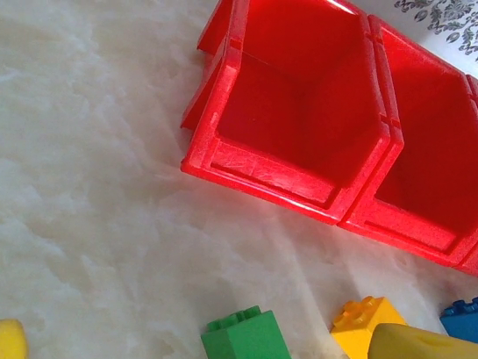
Q: What's the hand-relative offset to the green lego seen at (249, 355)?
A: 2.6cm to the right; 6.8cm down; 5.5cm forward
Q: What's the distance from the claw tips to the orange lego seen at (366, 323)?
A: 16.6cm
